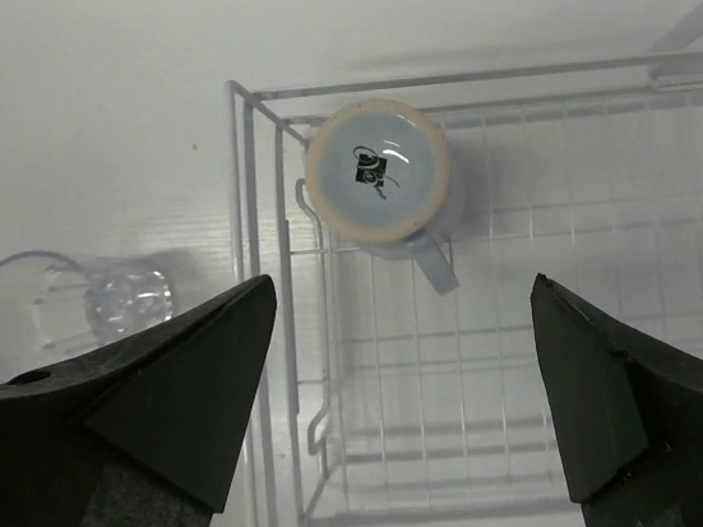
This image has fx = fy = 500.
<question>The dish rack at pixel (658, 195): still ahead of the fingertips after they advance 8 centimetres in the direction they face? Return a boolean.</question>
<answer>True</answer>
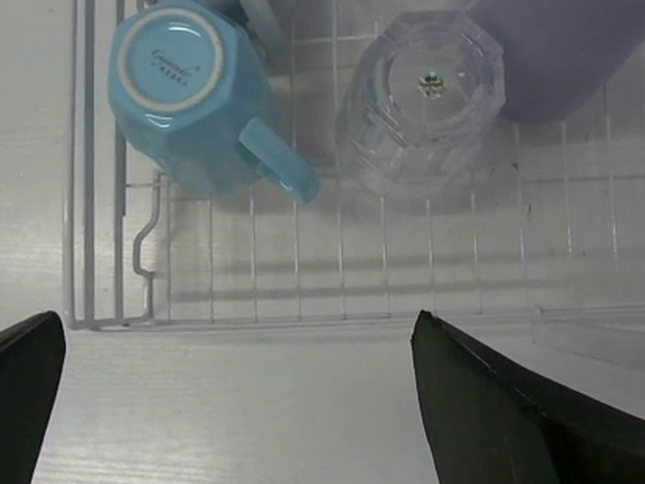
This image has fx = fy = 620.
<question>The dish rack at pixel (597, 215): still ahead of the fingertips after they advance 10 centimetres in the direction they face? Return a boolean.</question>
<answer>True</answer>
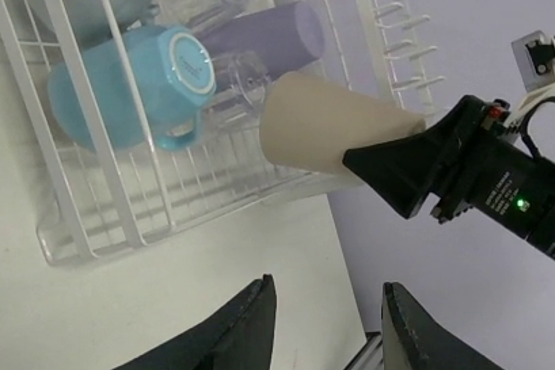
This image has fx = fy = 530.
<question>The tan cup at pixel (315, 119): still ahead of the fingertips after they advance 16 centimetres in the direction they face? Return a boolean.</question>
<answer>True</answer>
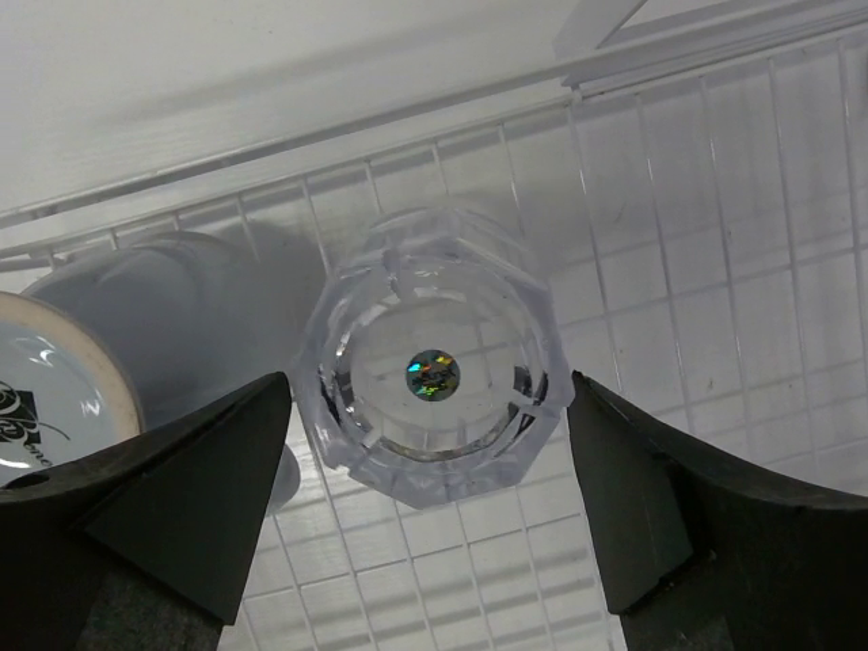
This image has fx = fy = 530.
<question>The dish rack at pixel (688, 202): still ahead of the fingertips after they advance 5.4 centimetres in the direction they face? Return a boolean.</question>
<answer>True</answer>
